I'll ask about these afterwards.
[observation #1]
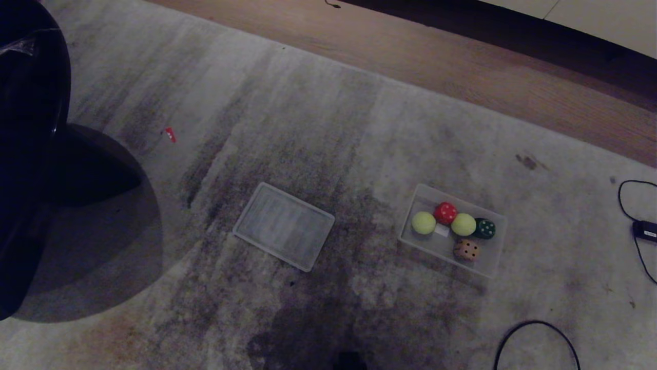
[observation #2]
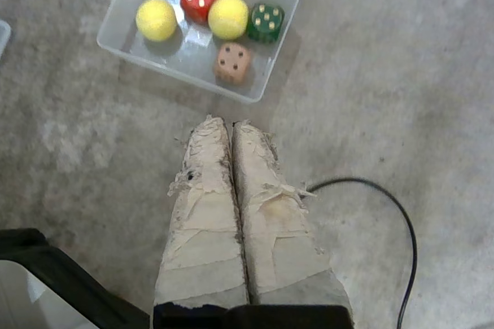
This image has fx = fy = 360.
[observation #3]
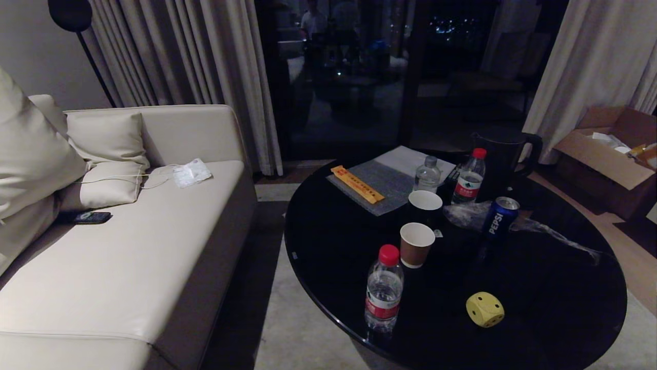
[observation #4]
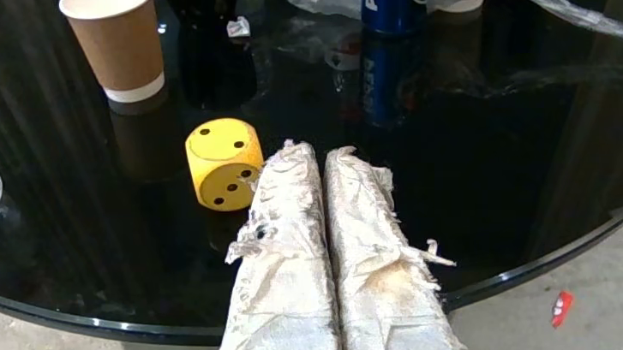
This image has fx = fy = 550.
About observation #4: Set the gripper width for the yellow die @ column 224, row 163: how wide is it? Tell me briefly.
Roughly 5.1 cm.
